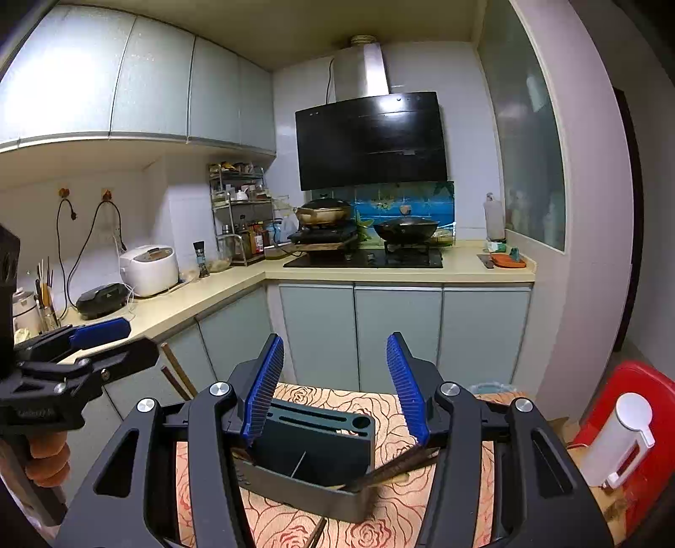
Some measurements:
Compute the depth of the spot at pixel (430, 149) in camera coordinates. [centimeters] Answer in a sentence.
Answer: I'd say 119.2 cm.
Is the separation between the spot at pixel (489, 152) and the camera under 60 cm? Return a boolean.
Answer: false
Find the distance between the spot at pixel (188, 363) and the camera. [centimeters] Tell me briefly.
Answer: Approximately 78.0 cm.
